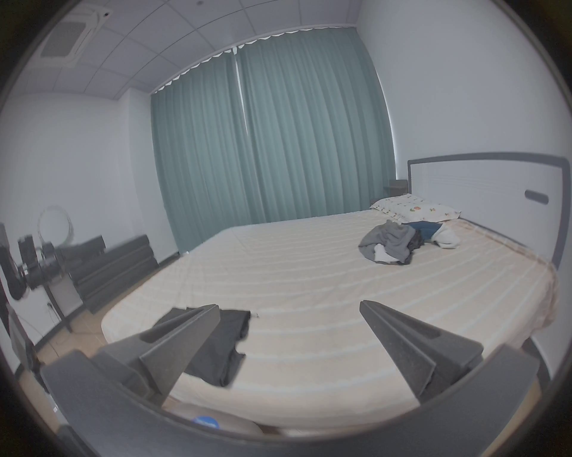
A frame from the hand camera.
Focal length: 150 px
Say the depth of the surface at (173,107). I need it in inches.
Estimated at 63.1 inches.
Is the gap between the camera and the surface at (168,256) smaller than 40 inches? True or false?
False
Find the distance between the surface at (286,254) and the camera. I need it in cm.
I'd say 80.4 centimeters.
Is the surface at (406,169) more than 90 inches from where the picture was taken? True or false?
False
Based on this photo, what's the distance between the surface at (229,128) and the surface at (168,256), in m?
approx 2.089 meters
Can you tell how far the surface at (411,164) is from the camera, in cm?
Approximately 116.7 centimeters.
